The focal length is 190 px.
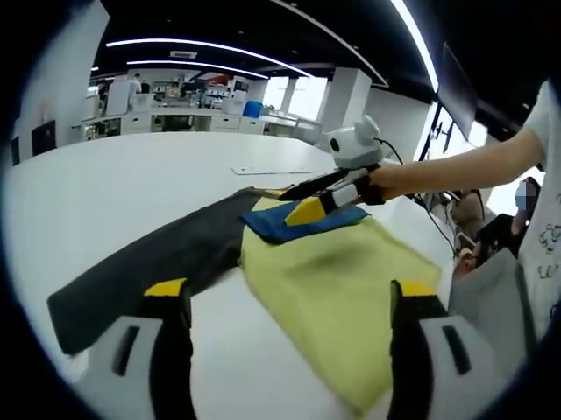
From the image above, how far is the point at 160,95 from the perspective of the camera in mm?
3930

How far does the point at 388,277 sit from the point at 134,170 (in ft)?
2.067

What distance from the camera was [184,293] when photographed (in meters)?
0.085

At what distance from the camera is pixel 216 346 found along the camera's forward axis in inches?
5.03

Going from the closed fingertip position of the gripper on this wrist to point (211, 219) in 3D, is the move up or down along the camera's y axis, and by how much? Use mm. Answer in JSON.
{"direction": "up", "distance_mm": 27}

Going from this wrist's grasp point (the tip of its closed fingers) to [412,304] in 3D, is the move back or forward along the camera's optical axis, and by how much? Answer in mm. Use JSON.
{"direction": "back", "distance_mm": 56}

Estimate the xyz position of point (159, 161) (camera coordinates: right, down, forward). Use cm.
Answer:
(-38.2, -12.9, 44.1)

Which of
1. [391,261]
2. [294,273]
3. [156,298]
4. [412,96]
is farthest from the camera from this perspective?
[412,96]

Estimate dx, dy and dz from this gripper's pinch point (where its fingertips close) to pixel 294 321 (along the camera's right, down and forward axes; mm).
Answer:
(9, 77, 49)

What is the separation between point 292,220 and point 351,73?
15.997 ft

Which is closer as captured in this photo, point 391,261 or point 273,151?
point 391,261

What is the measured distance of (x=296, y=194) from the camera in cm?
31.5

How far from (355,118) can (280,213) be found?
15.358ft

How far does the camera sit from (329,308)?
19.5 cm

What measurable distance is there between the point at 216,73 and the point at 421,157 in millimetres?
7282

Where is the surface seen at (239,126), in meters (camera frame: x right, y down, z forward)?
(-0.655, -1.051, 2.258)

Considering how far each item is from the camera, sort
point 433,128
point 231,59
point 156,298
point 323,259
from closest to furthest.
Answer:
point 156,298 → point 323,259 → point 433,128 → point 231,59

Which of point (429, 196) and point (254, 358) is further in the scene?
point (429, 196)

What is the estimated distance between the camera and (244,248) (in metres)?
0.247

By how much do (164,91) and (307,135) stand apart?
509.9 cm

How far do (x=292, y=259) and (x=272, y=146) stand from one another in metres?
0.743

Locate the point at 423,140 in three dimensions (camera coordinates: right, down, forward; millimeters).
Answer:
(3408, -1630, 3537)

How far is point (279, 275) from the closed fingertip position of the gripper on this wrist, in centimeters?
10.9

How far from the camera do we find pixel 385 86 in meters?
3.876

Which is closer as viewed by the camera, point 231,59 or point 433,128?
point 433,128

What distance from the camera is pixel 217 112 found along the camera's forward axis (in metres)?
2.242

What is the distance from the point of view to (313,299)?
8.02 inches
